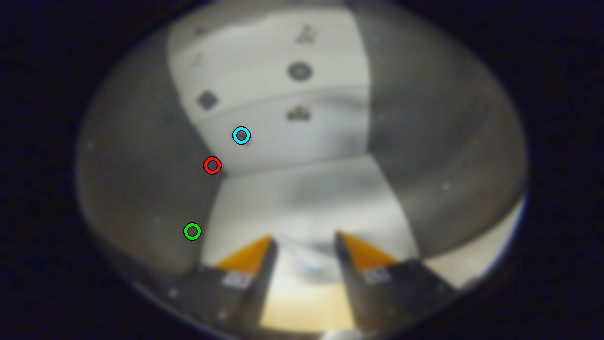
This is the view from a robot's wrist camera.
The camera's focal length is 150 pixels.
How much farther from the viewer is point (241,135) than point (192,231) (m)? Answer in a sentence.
I'd say 0.078 metres.
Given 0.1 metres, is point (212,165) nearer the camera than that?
No
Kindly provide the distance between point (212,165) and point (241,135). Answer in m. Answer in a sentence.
It comes to 0.105 metres.
